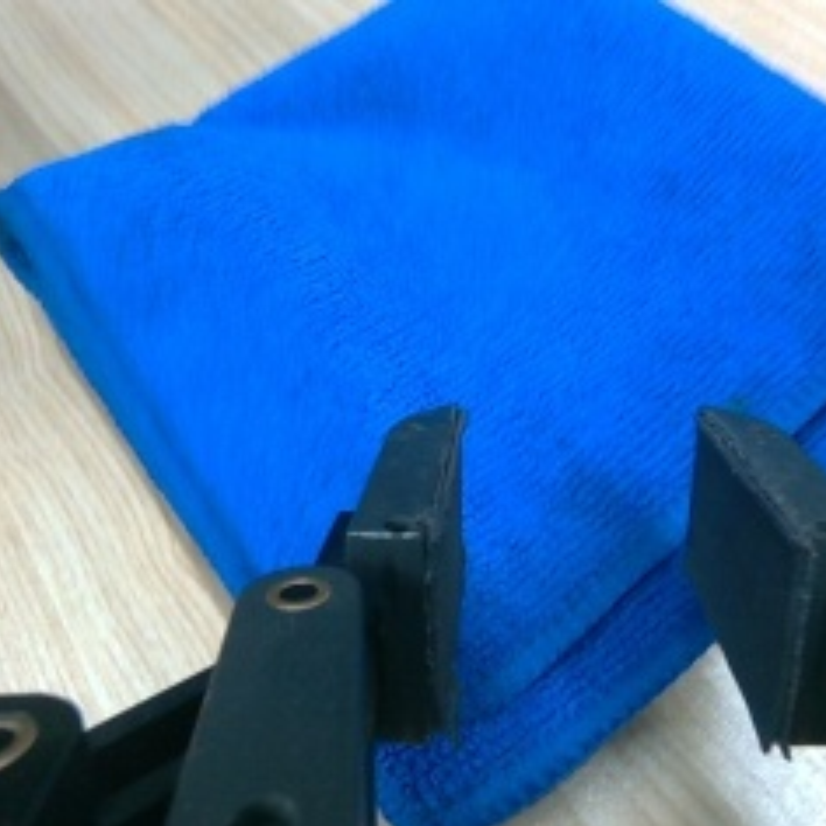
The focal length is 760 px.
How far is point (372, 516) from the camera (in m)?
0.072
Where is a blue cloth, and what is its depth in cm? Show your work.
Pixel: (523, 215)
Edges: (197, 542), (823, 106)
Span in pixels = √((823 − 197)² + (542 − 106)²) = 763 px
True span ≈ 14.1 cm
Depth = focal length × true span ÷ span in pixels = 760 × 14.1 ÷ 763 = 14.0 cm
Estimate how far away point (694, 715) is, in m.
0.122
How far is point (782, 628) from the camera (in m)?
0.072
